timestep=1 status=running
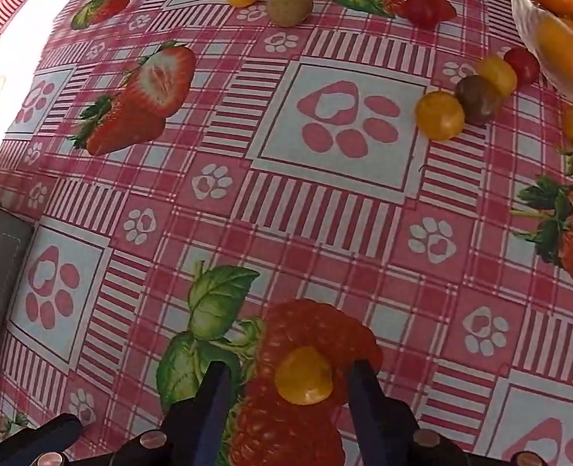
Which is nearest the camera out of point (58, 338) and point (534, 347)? point (534, 347)
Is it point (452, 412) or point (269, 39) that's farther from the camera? point (269, 39)
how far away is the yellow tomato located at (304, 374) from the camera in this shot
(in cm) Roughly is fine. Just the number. 11
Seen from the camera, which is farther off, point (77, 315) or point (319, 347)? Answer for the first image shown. point (77, 315)
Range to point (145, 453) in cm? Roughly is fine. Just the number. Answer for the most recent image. 7
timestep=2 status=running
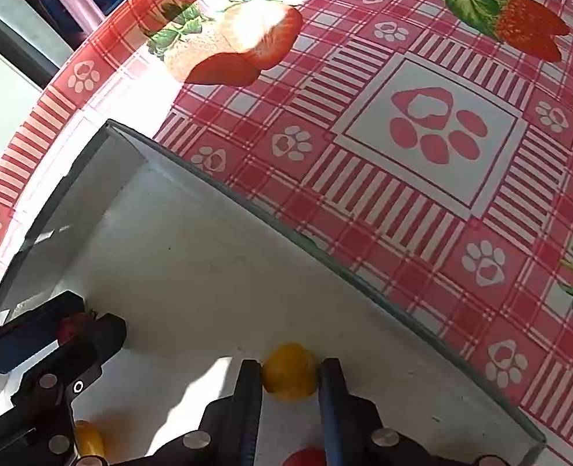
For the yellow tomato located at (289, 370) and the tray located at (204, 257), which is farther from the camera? tray
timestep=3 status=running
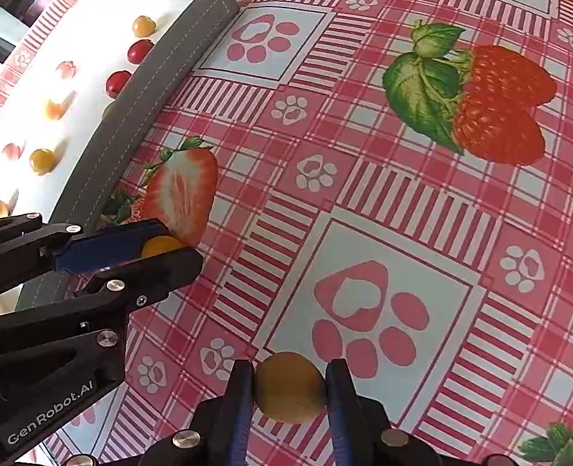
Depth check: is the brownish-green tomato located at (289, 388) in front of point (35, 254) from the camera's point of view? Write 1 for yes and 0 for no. 1
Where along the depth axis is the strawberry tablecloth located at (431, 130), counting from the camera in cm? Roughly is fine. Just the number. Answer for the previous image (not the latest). 15
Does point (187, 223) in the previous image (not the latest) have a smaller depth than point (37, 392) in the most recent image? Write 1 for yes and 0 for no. 0
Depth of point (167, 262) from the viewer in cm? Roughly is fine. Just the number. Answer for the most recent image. 14
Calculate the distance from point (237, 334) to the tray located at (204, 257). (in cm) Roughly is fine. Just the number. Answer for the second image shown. 3
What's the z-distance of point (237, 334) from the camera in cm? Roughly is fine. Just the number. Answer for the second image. 13
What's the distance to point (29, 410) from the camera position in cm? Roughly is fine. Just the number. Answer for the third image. 7
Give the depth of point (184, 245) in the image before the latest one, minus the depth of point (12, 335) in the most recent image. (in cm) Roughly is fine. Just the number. 6
